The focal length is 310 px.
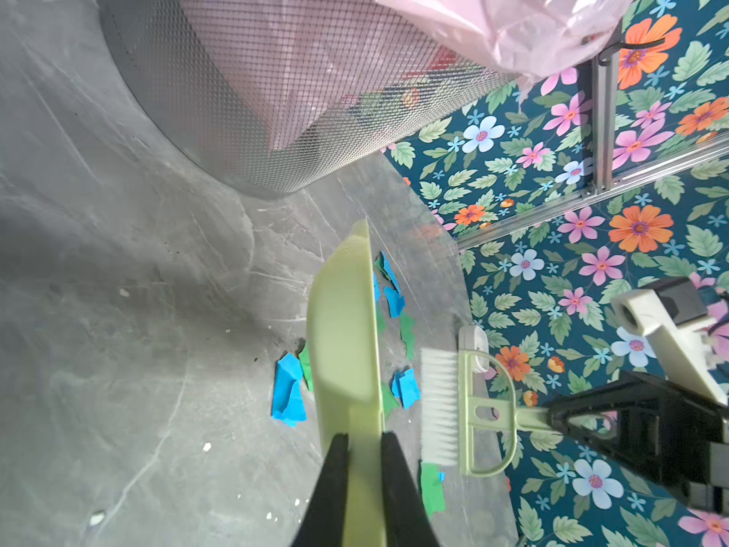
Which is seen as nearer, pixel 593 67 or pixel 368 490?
pixel 368 490

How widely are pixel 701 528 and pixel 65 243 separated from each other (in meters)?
0.996

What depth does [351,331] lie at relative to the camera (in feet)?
0.345

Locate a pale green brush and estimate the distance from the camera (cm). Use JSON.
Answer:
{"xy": [440, 407], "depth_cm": 29.6}

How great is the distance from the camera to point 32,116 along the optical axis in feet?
0.569

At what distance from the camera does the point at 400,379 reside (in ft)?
1.352

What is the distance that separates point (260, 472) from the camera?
0.731ft

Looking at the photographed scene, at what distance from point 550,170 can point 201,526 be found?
0.893m

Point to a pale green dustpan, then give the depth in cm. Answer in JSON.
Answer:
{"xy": [350, 330], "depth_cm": 10.5}

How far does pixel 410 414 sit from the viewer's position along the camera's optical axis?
426 mm

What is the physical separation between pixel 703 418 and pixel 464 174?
0.634 m

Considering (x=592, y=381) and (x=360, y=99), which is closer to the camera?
(x=360, y=99)

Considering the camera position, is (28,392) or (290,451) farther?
(290,451)

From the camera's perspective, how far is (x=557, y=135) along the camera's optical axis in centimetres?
66.7

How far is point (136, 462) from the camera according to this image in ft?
0.549

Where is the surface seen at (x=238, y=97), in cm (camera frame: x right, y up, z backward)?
(-8.6, 11.3, -21.2)

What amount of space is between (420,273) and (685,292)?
1.332 ft

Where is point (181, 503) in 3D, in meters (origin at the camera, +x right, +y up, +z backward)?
(-0.107, -0.126, -0.178)

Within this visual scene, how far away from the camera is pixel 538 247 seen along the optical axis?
872 millimetres
